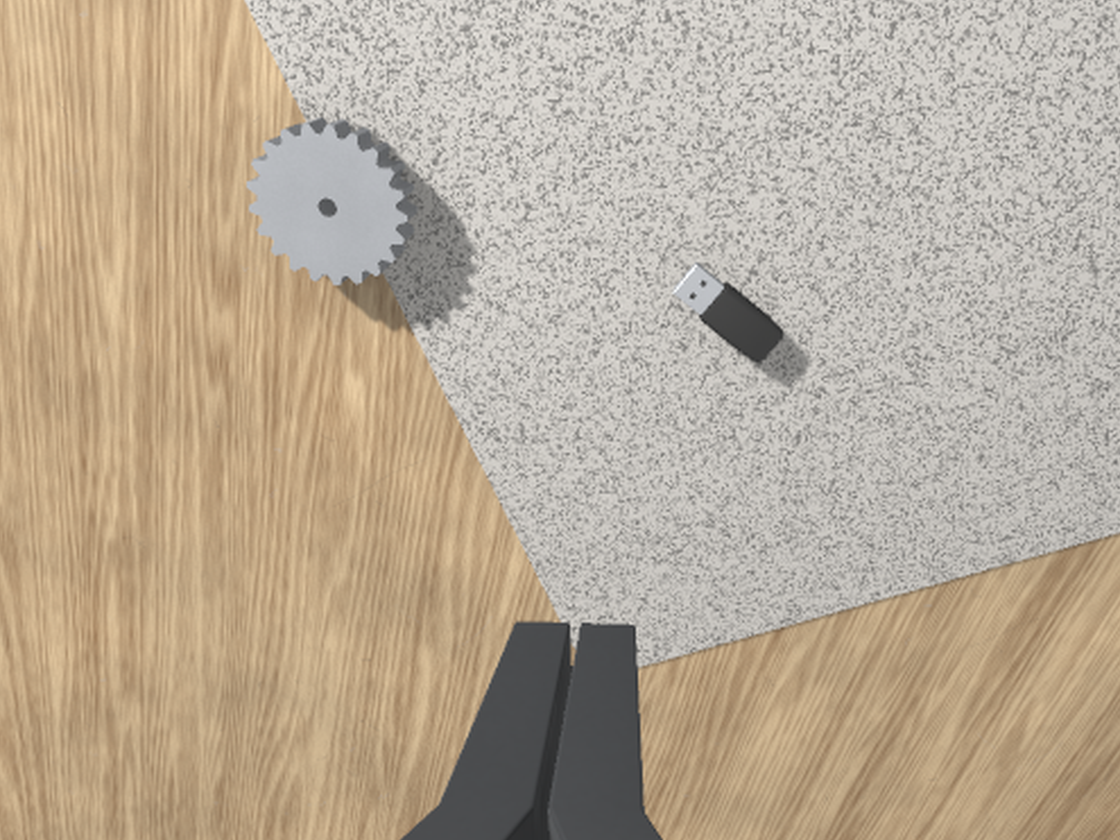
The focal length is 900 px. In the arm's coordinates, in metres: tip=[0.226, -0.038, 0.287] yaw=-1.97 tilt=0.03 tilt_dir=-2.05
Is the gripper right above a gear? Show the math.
Gear: pixel (331, 200)
Where the gripper would land: (632, 231)
Error right in the picture ≈ -0.094 m
Error up in the picture ≈ 0.008 m
Picture right, in the arm's axes = (cos(yaw), sin(yaw)) = (cos(-1.97), sin(-1.97)) = (-0.389, -0.921)
Picture up, in the arm's axes = (-sin(yaw), cos(yaw)) = (0.921, -0.389)
Move = error right * picture right + error up * picture up = -0.094 * (-0.389, -0.921) + 0.008 * (0.921, -0.389) = (0.044, 0.083) m
Goal = tip + move = (0.226, -0.038) + (0.044, 0.083) = (0.270, 0.045) m
Length of the move = sqrt(0.044^2 + 0.083^2) = 0.094 m
Lined up (within 0.02 m)? 0.094 >= 0.02, so no
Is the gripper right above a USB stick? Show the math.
USB stick: pixel (729, 313)
Where the gripper would land: (632, 231)
Error right in the picture ≈ 0.031 m
Error up in the picture ≈ -0.024 m
Picture right, in the arm's axes = (cos(yaw), sin(yaw)) = (cos(-1.97), sin(-1.97)) = (-0.389, -0.921)
Picture up, in the arm's axes = (-sin(yaw), cos(yaw)) = (0.921, -0.389)
Move = error right * picture right + error up * picture up = 0.031 * (-0.389, -0.921) + (-0.024) * (0.921, -0.389) = (-0.034, -0.019) m
Goal = tip + move = (0.226, -0.038) + (-0.034, -0.019) = (0.192, -0.057) m
Length of the move = sqrt((-0.034)^2 + (-0.019)^2) = 0.039 m
Lined up (within 0.02 m)? 0.039 >= 0.02, so no
